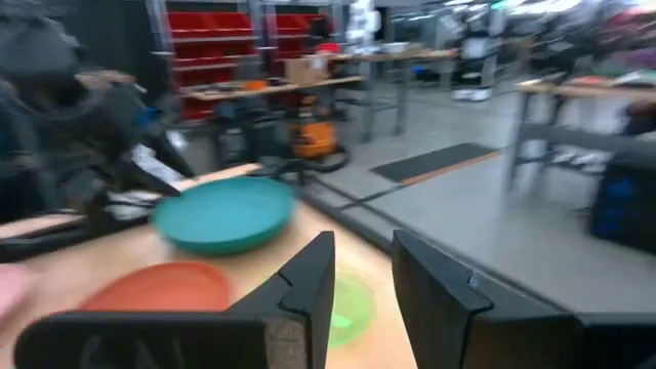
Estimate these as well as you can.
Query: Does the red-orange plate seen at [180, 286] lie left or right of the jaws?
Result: Left.
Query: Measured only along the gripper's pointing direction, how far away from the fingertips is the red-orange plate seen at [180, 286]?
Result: 11.3 inches.
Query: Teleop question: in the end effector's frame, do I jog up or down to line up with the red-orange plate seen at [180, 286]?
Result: Down.
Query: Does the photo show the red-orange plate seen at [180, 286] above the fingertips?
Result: No.
